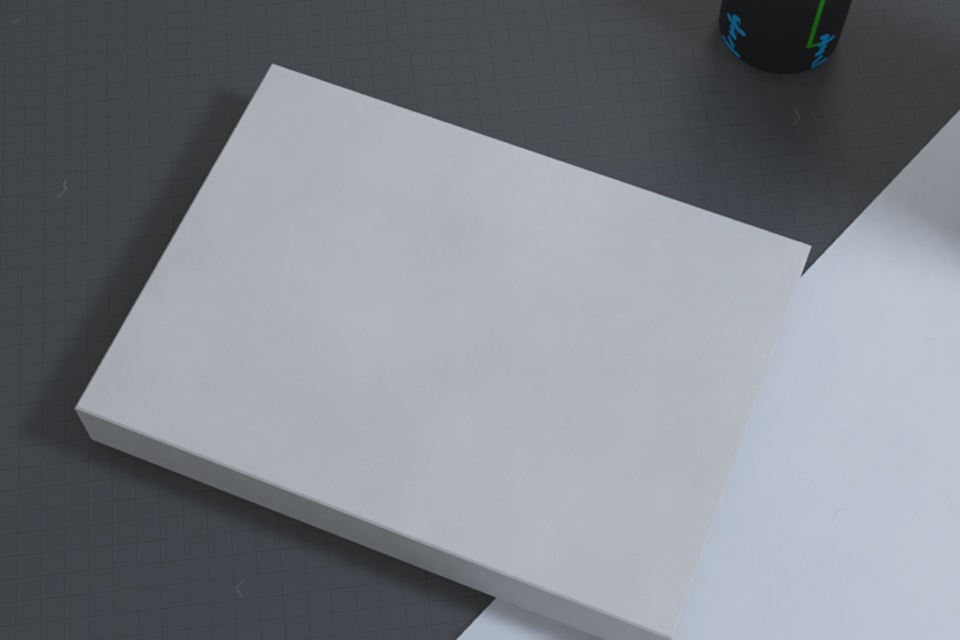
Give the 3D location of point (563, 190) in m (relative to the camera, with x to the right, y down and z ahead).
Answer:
(0.033, -0.051, 0.613)

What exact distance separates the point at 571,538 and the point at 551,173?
0.494 feet

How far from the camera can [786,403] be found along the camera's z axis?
604mm

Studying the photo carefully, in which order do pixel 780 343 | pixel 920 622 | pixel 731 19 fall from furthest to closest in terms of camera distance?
pixel 731 19 → pixel 780 343 → pixel 920 622

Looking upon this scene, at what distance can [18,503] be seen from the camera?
1.923 ft

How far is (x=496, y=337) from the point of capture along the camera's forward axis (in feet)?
1.91

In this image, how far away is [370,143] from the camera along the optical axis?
622 millimetres

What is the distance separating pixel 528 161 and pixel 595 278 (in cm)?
5.8

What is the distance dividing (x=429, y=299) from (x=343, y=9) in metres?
0.17

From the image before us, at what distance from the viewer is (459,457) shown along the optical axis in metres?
0.56

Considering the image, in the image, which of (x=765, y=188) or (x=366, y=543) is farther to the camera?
(x=765, y=188)

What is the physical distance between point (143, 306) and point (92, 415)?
0.05 meters

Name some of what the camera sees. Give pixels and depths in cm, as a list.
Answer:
- box [453,354]: 57.9 cm

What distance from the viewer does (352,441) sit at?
56.3 centimetres

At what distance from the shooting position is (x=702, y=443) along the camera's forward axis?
1.849 ft

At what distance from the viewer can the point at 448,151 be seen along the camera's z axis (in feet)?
2.04

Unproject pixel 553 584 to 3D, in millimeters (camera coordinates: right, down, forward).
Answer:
(25, 91, 539)
